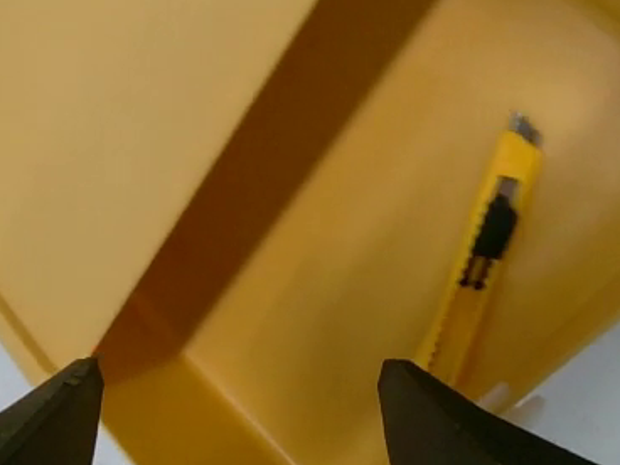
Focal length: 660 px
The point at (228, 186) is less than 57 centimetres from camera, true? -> Yes
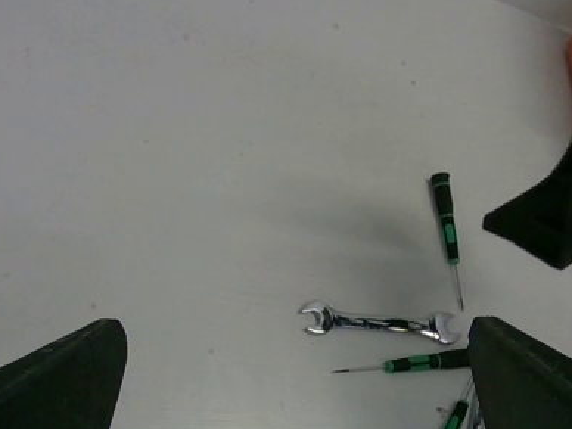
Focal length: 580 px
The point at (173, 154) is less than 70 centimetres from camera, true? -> Yes
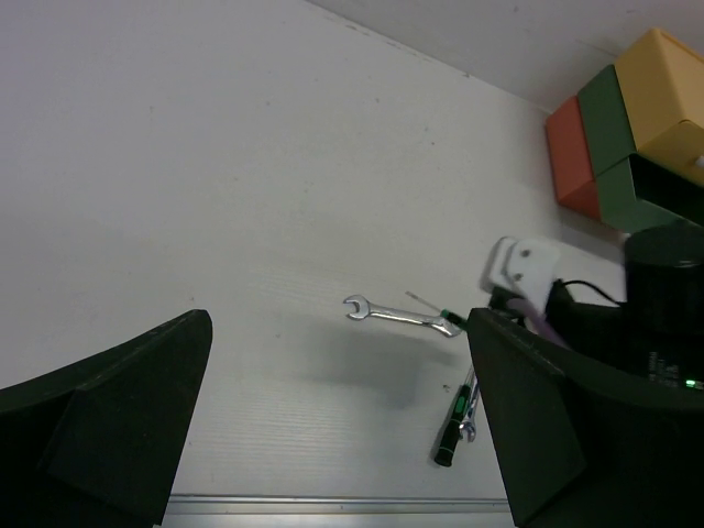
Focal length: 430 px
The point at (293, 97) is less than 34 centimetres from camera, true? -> No
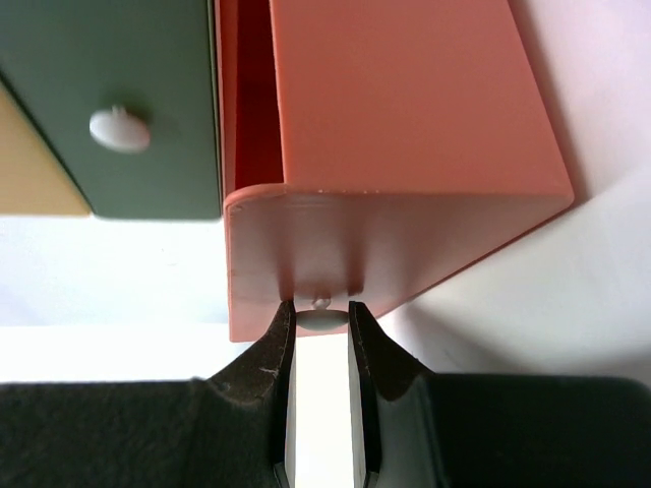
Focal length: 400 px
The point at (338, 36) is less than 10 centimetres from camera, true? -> Yes
